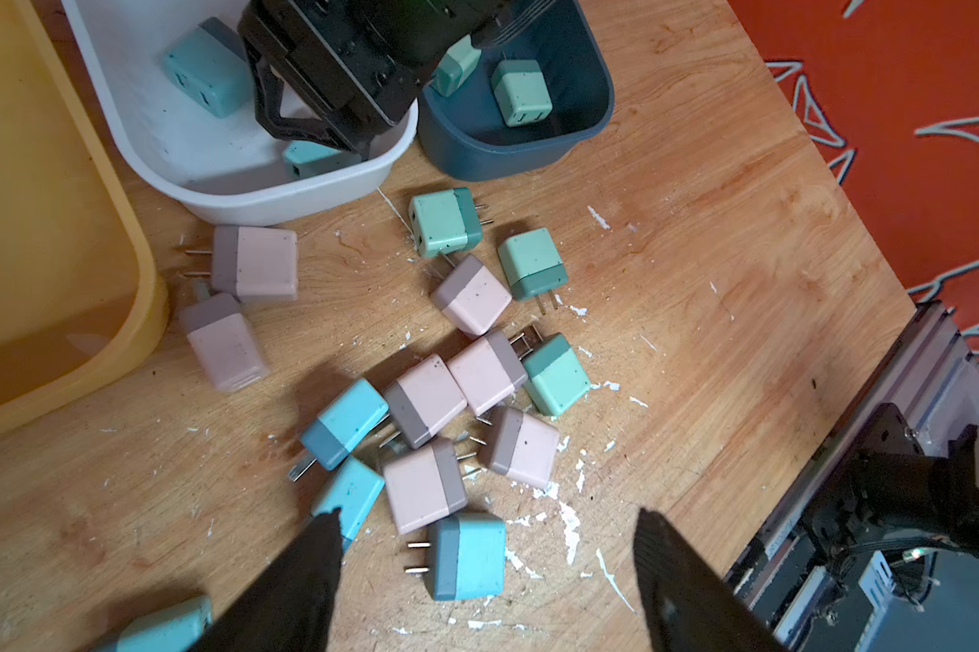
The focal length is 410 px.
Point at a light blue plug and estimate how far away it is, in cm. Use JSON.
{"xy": [466, 555], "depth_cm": 24.5}
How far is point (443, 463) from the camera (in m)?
0.254
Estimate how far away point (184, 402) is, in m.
0.238
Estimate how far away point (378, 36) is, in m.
0.173
